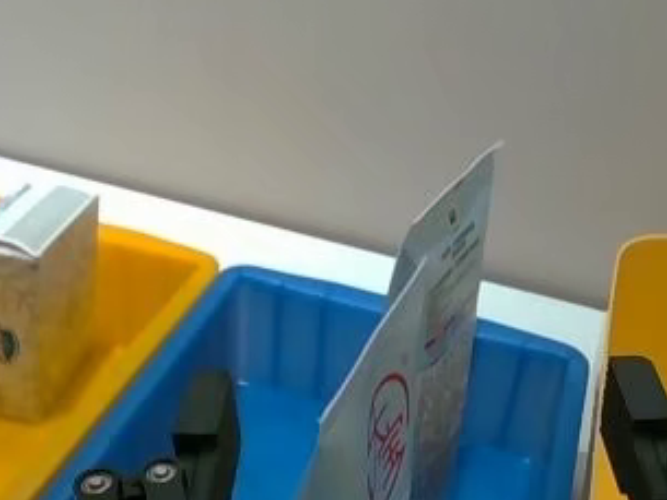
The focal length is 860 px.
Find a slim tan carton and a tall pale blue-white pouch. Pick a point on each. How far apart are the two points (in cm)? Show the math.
Slim tan carton: pixel (29, 306), depth ~ 33.7 cm
Tall pale blue-white pouch: pixel (401, 405), depth ~ 23.2 cm
Offset across the image ~ 14.7 cm
Depth offset = 33.7 - 23.2 = 10.5 cm
Distance = sqrt(offset across the image**2 + depth offset**2) = sqrt(14.7**2 + 10.5**2) = 18.1 cm
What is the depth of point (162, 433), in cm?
34.1
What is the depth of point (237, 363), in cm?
42.5
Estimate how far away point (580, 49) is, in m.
0.467
